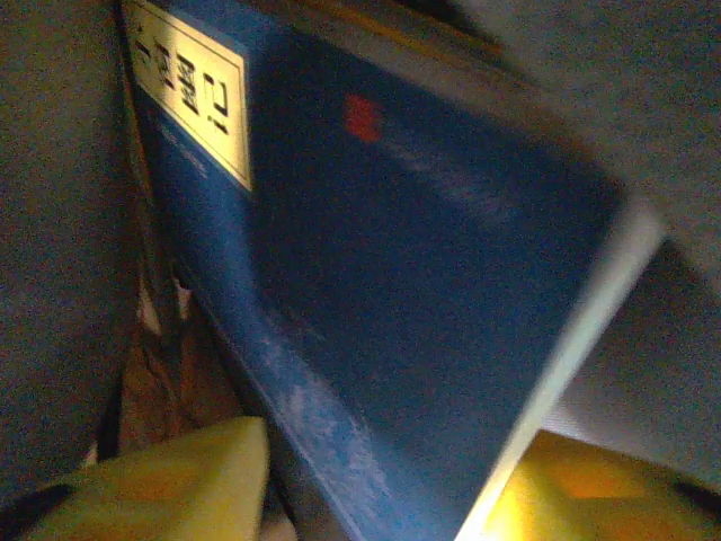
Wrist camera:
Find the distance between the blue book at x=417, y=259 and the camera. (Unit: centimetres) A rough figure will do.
Depth: 7 centimetres.
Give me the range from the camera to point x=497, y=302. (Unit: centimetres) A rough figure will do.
Roughly 6 centimetres.
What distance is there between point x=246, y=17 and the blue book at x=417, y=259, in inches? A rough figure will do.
2 inches or so.
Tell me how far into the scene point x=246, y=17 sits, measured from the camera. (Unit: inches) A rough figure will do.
The camera is 3 inches from point x=246, y=17.
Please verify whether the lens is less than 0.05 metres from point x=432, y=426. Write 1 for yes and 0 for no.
0
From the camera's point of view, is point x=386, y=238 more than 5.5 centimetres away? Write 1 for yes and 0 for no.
1
